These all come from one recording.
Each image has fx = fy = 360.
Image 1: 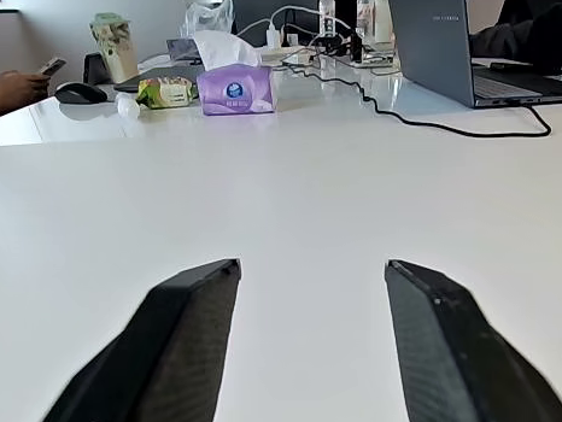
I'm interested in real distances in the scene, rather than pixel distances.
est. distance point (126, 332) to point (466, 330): 5.9 cm
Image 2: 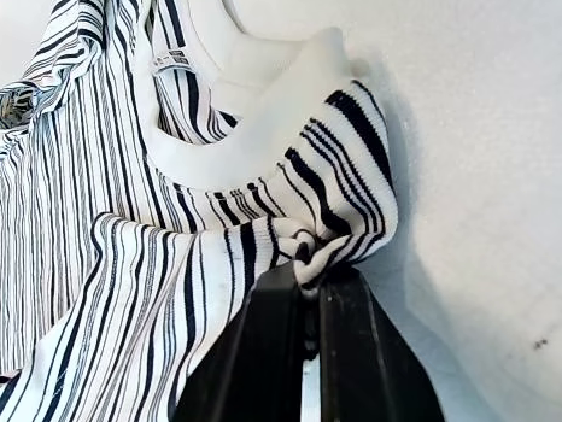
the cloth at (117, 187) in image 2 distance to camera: 19.0 cm
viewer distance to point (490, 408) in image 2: 6.8 cm
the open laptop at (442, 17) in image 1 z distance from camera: 57.6 cm
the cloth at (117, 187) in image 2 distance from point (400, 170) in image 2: 14.8 cm
